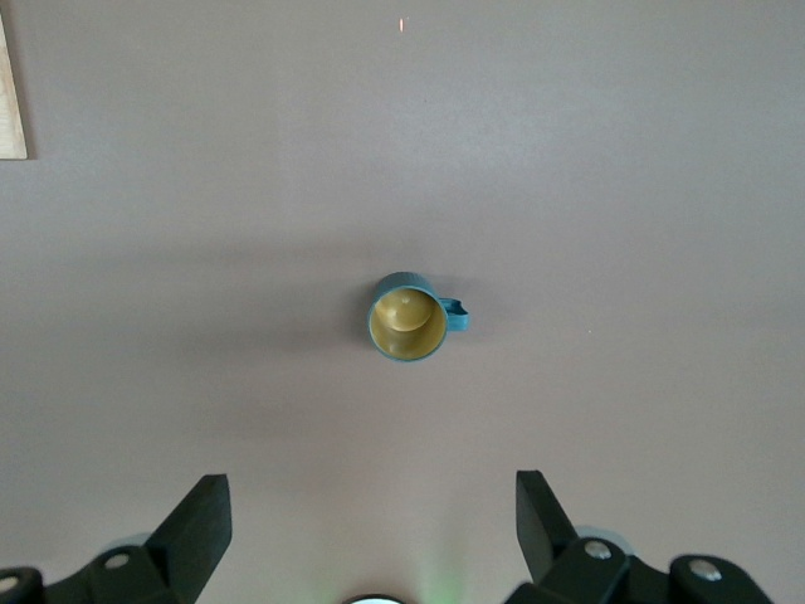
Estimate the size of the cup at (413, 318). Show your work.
True span ≈ 10.1 cm
Edges: (385, 278), (436, 350)
Span in the image = √((436 − 385)² + (350 − 278)²) = 88 px
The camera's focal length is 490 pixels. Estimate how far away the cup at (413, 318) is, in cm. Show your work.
Distance = focal length × true span ÷ span in the image = 490 × 10.1 ÷ 88 = 56.2 cm
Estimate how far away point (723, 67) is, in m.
0.529
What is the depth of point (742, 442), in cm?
64.4
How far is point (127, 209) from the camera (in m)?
0.553
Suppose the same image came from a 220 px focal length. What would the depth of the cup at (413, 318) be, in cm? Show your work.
Distance = focal length × true span ÷ span in the image = 220 × 10.1 ÷ 88 = 25.2 cm
